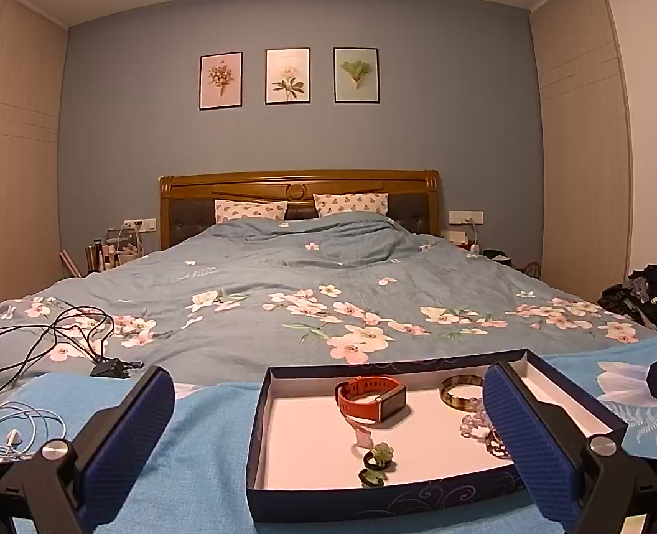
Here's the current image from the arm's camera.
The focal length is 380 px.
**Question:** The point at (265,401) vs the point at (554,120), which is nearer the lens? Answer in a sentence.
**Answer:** Comparing the point at (265,401) and the point at (554,120), the smaller distance from the camera belongs to the point at (265,401).

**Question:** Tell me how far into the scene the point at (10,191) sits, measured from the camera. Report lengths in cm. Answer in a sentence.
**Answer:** Looking through the camera, the point at (10,191) is about 180 cm away.

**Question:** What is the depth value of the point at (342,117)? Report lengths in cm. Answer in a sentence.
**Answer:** The depth of the point at (342,117) is 233 cm.

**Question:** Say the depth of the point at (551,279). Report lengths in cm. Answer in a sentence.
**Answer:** The depth of the point at (551,279) is 241 cm.

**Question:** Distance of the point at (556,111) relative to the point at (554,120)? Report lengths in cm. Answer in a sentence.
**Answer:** The straight-line distance between the point at (554,120) and the point at (556,111) is 7 cm.

